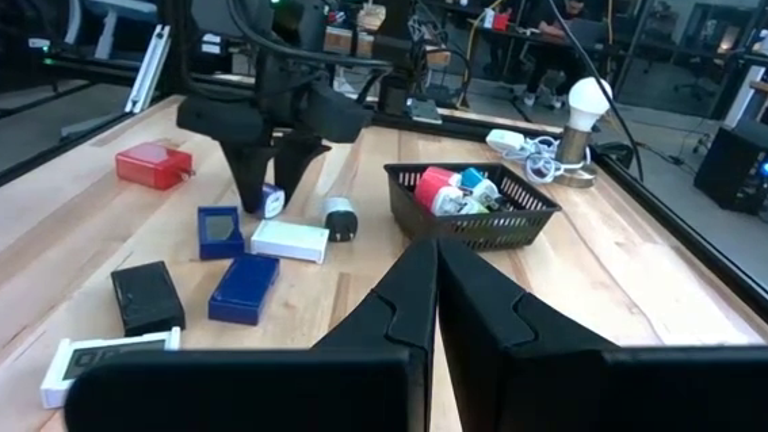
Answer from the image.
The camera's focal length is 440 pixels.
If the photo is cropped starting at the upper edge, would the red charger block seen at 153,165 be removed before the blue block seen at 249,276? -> yes
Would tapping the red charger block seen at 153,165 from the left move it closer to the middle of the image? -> yes
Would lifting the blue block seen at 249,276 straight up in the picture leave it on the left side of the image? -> yes
